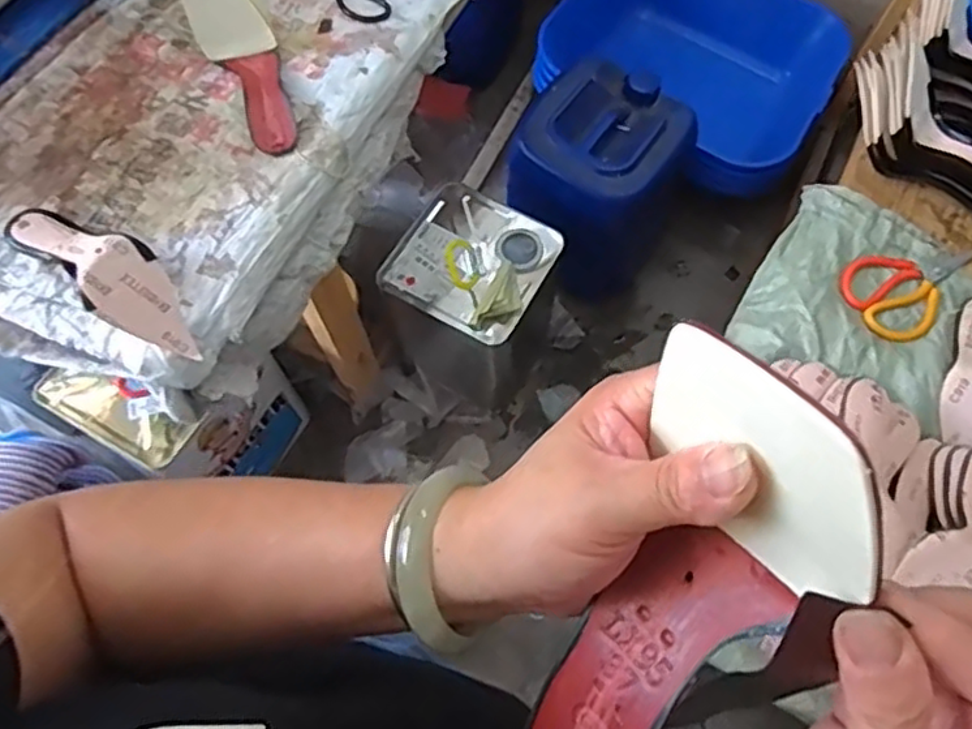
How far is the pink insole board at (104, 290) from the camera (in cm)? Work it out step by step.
Edges: (11, 218), (201, 360)
Actual size ≈ 24.2 cm
Apparent size = sqrt((201 - 11)^2 + (360 - 218)^2) = 237 px
Focal length ≈ 760 px
Distance from the camera = focal length * actual size / apparent size = 760 * 24.2 / 237 = 77.6 cm
